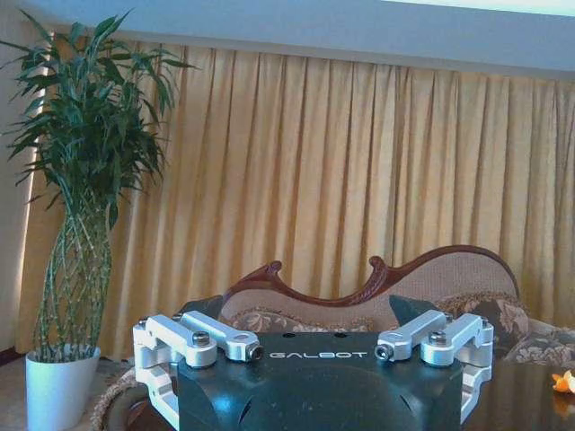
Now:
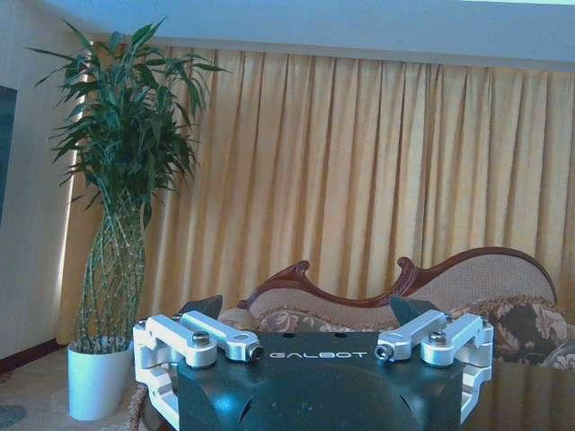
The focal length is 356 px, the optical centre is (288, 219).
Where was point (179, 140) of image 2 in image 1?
[146, 138]
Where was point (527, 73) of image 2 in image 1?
[491, 77]
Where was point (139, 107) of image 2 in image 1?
[104, 103]
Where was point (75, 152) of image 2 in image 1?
[34, 149]
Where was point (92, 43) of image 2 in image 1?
[52, 34]
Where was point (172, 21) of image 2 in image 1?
[138, 14]
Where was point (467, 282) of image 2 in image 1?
[436, 280]
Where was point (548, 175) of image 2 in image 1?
[510, 176]
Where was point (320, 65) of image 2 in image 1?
[292, 65]
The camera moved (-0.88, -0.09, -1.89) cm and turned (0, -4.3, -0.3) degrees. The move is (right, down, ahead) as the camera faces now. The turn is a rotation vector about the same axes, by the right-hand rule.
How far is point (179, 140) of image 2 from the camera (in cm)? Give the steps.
In image 1: (146, 138)
Lens distortion: small
Without the rotation = (146, 138) rotated by (0, 4.3, 0.3) degrees = (177, 139)
Shift in x = 177 - 179 = -2 px, too small to triangulate
Depth ≈ 197.2 cm
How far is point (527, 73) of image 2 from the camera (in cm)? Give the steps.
In image 1: (491, 77)
Lens distortion: small
Without the rotation = (491, 77) rotated by (0, 4.3, 0.3) degrees = (529, 71)
Shift in x = 529 - 527 = 2 px, too small to triangulate
Depth ≈ 251.5 cm
